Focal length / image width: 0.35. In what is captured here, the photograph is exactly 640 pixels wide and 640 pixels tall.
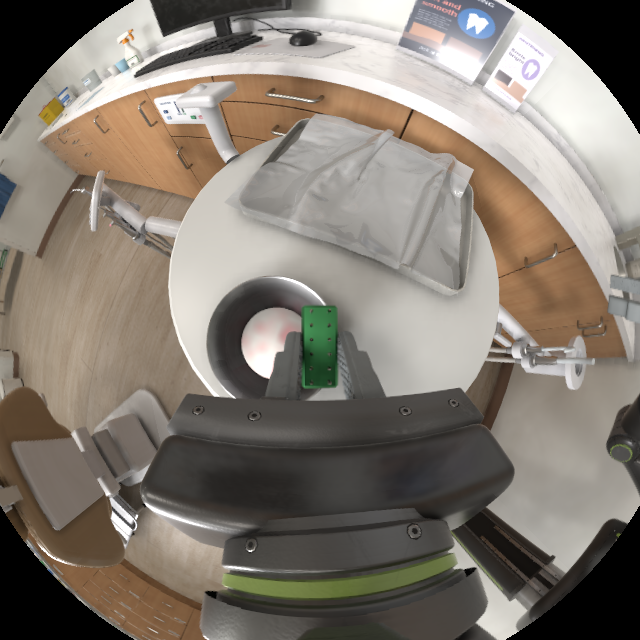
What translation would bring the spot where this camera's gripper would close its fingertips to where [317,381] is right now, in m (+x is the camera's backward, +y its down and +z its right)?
(0.010, 0.026, -0.001)

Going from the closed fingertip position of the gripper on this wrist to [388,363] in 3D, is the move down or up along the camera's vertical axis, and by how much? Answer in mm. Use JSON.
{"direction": "down", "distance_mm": 31}

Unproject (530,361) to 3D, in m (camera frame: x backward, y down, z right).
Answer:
(-0.309, 0.086, 0.435)

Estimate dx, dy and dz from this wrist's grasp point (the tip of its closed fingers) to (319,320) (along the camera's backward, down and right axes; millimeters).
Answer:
(5, -17, 0)

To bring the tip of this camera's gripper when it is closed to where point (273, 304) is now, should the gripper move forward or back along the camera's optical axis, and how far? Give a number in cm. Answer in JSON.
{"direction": "forward", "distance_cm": 6.7}

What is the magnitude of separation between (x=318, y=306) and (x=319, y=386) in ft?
0.188

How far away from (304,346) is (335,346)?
0.022m

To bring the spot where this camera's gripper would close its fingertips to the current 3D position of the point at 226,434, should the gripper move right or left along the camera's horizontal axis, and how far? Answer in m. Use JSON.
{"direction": "left", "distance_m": 0.028}

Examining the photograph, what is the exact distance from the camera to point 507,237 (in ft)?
1.228

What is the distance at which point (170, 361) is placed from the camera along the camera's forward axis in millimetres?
972

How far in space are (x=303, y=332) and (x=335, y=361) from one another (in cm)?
3.1

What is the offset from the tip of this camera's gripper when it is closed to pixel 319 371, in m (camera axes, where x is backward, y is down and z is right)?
(0.009, 0.019, 0.000)

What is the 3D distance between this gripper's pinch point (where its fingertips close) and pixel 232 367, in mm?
104

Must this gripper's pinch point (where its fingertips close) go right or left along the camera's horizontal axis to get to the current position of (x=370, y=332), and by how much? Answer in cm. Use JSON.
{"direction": "right", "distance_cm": 5.5}

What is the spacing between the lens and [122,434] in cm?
69.8

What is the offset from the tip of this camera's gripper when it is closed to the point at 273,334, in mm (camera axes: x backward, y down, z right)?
(-67, -2, -48)

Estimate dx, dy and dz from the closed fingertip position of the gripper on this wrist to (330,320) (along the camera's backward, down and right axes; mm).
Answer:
(5, -17, 8)

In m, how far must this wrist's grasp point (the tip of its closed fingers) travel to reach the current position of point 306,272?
0.107

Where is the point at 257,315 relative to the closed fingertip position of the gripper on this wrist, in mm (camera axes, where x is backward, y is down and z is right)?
(-69, -22, -66)

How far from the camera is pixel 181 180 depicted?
78.5cm
